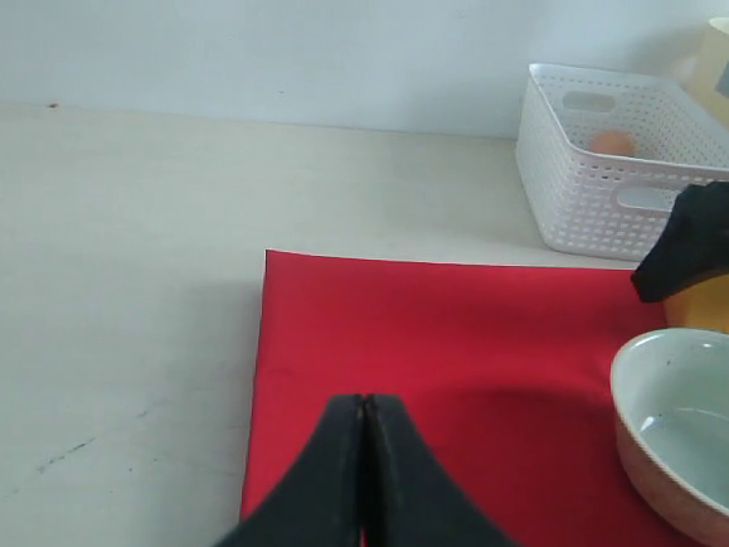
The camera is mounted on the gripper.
The arm's lateral step to align the jaws with the bowl at (699, 435) is 174 mm to the right.
Looking down the gripper's axis, the fingertips are behind the bowl at (699, 435) by 176 mm.
